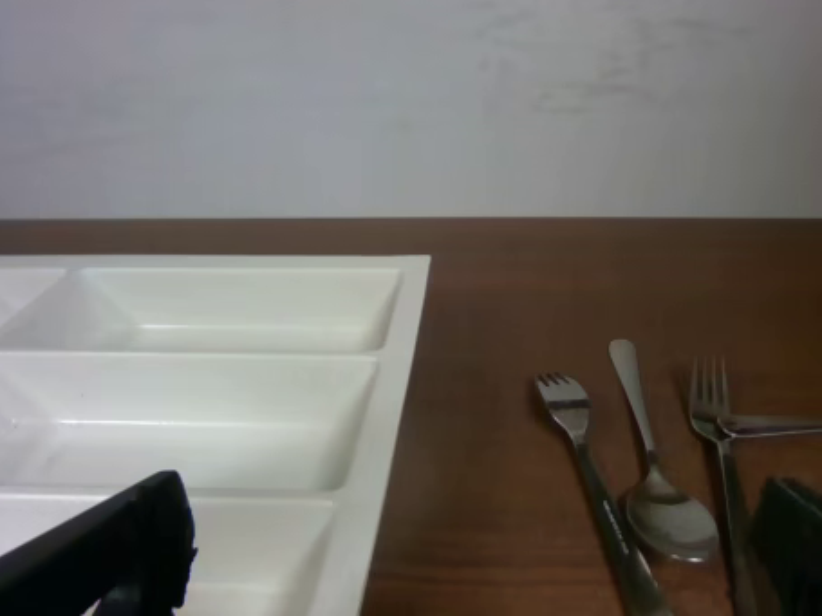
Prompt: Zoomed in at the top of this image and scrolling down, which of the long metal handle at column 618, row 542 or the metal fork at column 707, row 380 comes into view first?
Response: the metal fork

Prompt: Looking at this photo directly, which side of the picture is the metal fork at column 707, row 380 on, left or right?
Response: right

